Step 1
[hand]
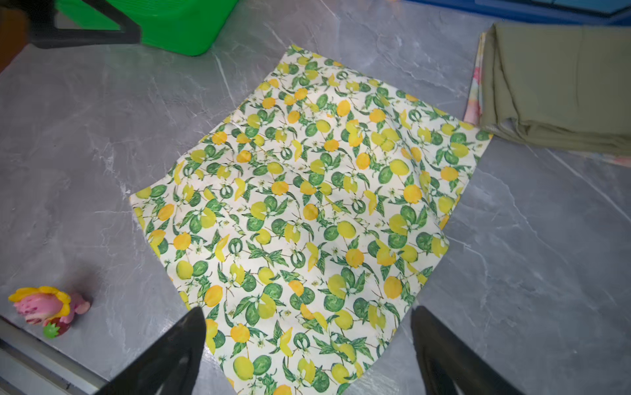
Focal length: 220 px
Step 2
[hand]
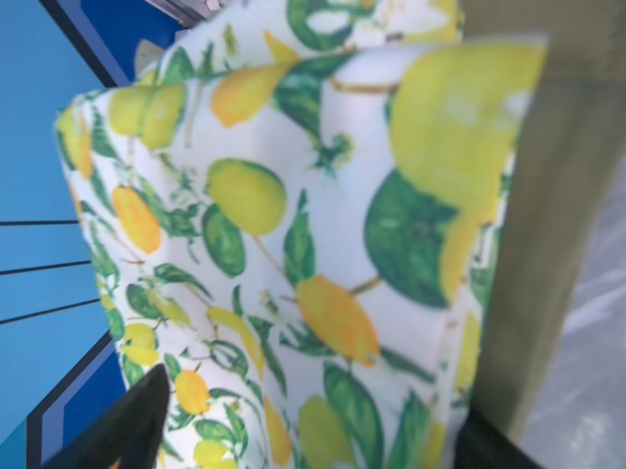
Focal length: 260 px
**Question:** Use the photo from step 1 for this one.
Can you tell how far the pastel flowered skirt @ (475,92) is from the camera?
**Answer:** 14.0in

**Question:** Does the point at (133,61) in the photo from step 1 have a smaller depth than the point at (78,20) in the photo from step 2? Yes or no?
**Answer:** no

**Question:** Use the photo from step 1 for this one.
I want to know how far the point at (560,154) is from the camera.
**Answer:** 12.5in

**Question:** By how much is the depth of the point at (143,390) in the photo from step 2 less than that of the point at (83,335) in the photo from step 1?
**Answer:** 8.1in

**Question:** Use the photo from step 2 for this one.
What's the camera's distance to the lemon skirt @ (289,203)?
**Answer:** 2.3in

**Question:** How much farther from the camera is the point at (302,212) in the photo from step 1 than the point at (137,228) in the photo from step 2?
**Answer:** 8.1in

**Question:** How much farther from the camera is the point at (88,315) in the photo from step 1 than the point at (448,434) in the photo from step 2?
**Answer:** 8.8in

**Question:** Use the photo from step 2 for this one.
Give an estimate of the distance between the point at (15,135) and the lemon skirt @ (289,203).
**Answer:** 9.1in

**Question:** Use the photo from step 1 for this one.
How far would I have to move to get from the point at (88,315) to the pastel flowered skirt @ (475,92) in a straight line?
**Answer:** 25.0in

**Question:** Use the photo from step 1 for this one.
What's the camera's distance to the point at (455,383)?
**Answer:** 2.7in

